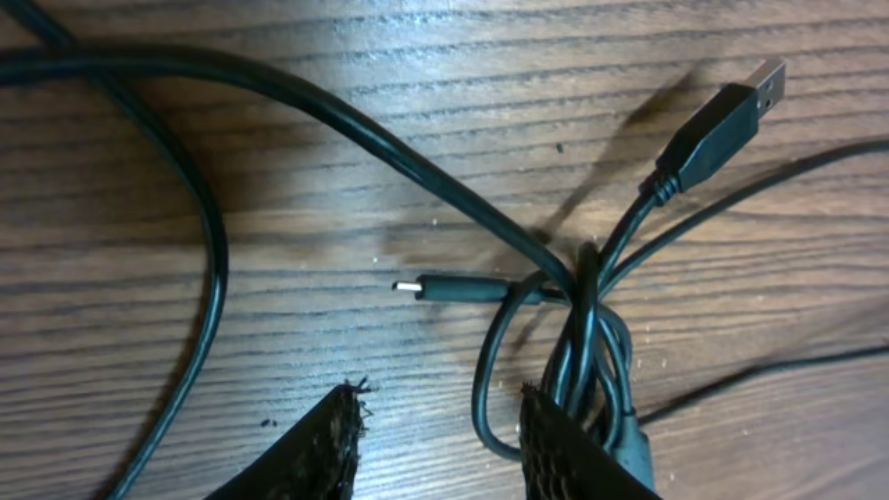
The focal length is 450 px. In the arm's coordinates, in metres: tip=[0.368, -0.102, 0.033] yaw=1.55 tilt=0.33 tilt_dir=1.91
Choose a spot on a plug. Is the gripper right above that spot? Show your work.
Plug: pixel (720, 129)
Spot straight below the gripper: (398, 319)
Gap right in the image ≈ 0.086 m
Gap up in the image ≈ 0.054 m
Image right, in the arm's axes = (cos(yaw), sin(yaw)) = (cos(1.55), sin(1.55)) = (0.021, 1.000)
Image up, in the arm's axes = (-sin(yaw), cos(yaw)) = (-1.000, 0.021)
Move = gap right * image right + gap up * image up = 0.086 * (0.021, 1.000) + 0.054 * (-1.000, 0.021) = (-0.052, 0.087) m
New position = tip + move = (0.368, -0.102) + (-0.052, 0.087) = (0.316, -0.015) m
Length of the move = sqrt((-0.052)^2 + 0.087^2) = 0.101 m
Lined up (within 0.02 m)? 0.101 >= 0.02, so no
